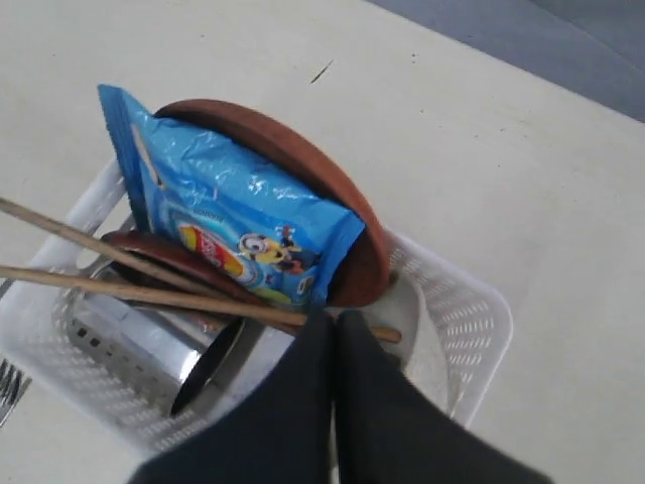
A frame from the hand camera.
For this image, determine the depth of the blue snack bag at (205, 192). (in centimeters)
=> 22.7 cm.
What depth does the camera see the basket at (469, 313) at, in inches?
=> 10.2 in.
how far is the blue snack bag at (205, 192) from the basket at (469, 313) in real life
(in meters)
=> 0.147 m.
